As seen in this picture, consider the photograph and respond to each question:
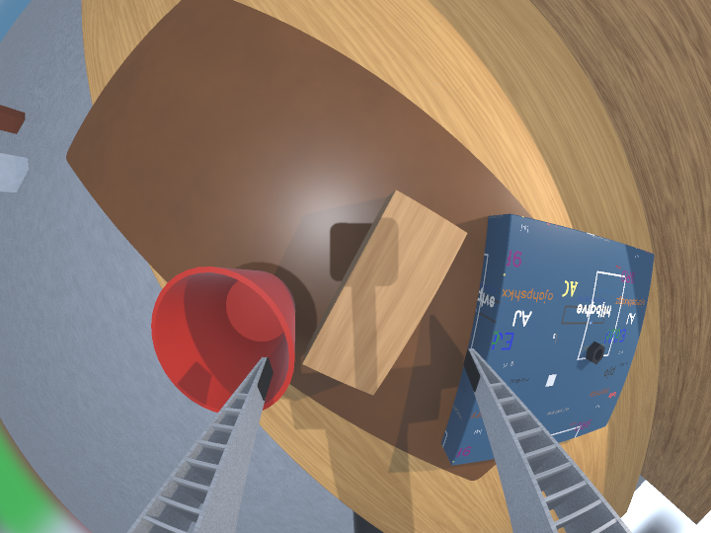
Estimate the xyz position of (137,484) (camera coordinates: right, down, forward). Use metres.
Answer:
(-1.380, 1.380, 1.010)

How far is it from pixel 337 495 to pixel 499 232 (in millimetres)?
323

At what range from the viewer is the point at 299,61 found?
19.6cm

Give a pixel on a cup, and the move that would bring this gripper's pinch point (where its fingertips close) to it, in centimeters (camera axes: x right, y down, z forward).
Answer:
(224, 332), offset (-11.0, 0.2, 6.7)

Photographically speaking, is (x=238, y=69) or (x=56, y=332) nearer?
(x=238, y=69)

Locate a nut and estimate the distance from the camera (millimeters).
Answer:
(592, 350), 194 millimeters

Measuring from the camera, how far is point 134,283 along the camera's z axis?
34.85 inches

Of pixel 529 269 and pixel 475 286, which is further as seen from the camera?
pixel 475 286

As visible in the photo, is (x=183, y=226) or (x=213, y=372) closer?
(x=213, y=372)

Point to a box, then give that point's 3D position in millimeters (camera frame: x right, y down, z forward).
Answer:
[551, 328], at (168, 53, 196)

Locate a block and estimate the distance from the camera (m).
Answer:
(383, 293), 0.184 m

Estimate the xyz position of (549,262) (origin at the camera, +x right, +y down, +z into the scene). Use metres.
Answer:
(0.156, -0.004, 0.190)

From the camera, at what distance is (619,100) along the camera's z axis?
0.257 metres

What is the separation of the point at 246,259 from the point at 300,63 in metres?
0.175

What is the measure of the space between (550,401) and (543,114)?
0.938 ft

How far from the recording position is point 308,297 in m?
0.220

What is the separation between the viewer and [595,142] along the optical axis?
0.216 meters

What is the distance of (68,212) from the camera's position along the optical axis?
0.824m

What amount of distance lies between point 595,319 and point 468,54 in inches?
11.15

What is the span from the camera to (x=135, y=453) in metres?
0.980

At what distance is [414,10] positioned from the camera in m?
0.193
